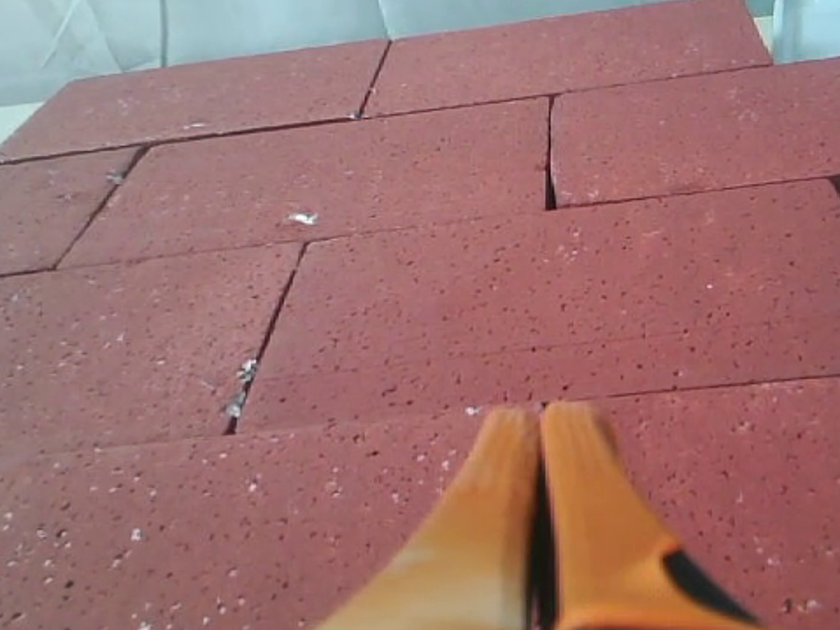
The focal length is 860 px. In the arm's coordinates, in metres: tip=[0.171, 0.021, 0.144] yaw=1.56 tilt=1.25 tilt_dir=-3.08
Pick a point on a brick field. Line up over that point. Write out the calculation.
Brick field: at (569, 297)
Going straight down, the gripper lands: below the picture
Offset right in the picture ≈ -0.012 m
Offset up in the picture ≈ 0.176 m
Picture right, in the arm's axes = (cos(yaw), sin(yaw)) = (cos(1.56), sin(1.56)) = (0.011, 1.000)
Picture up, in the arm's axes = (-sin(yaw), cos(yaw)) = (-1.000, 0.011)
Move = offset right × picture right + offset up × picture up = -0.012 × (0.011, 1.000) + 0.176 × (-1.000, 0.011) = (-0.176, -0.010) m
Goal = tip + move = (0.171, 0.021) + (-0.176, -0.010) = (-0.005, 0.011) m
Length of the move = √((-0.176)² + (-0.010)²) = 0.176 m
Already lined up (within 0.02 m)? 0.176 ≥ 0.02, so no
